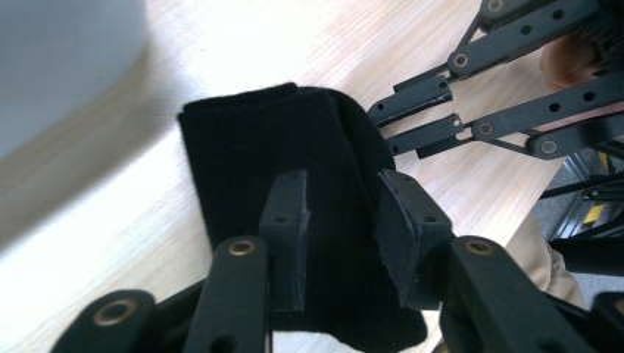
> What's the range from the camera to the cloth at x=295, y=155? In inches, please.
About 4.0 in.
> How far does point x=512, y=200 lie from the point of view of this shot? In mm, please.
About 202 mm.
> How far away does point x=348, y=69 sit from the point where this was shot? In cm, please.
About 16.4 cm.
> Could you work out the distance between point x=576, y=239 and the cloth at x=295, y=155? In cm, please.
About 46.5 cm.
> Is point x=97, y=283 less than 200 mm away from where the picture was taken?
Yep.
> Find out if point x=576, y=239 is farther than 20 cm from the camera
Yep.
